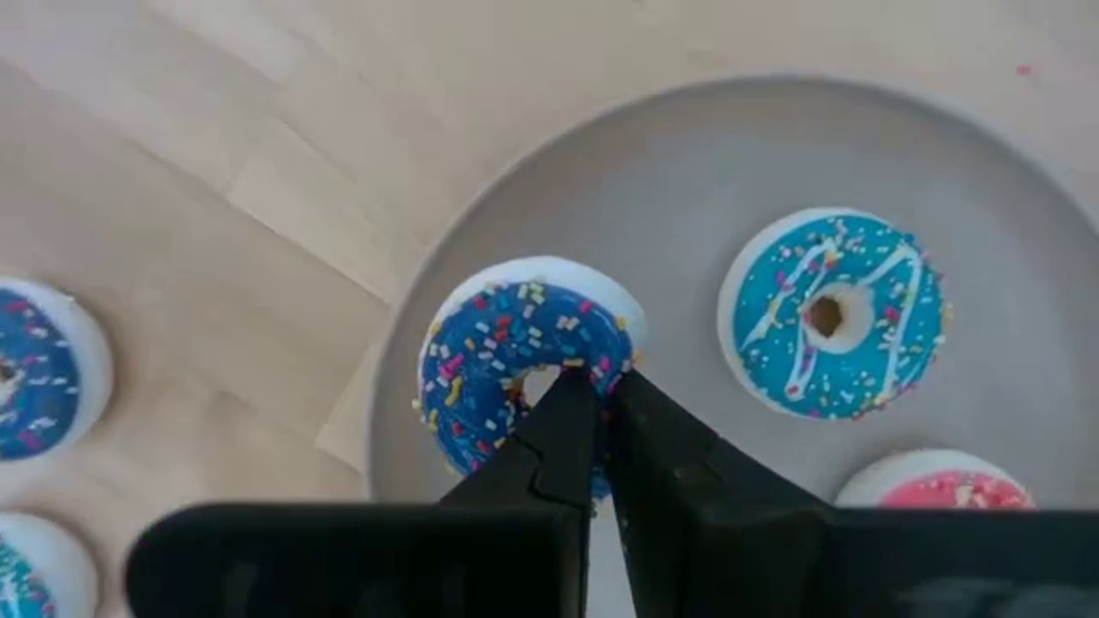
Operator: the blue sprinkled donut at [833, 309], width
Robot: It measures about 1.9 in.
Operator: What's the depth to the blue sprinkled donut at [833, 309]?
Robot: Its depth is about 5.2 in.
